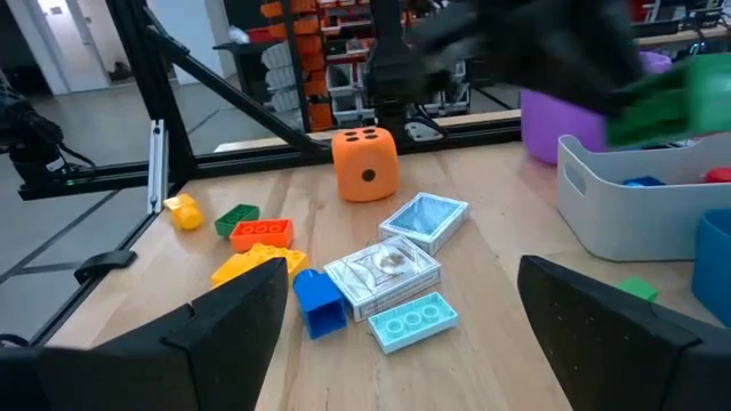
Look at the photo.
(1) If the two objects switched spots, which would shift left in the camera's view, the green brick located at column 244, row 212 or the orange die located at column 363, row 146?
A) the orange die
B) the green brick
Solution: A
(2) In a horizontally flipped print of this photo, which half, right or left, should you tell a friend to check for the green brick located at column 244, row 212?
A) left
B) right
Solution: B
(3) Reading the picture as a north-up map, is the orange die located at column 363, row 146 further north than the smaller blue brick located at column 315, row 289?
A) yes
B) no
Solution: A
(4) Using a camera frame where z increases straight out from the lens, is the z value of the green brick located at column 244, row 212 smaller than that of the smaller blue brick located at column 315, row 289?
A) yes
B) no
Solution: B
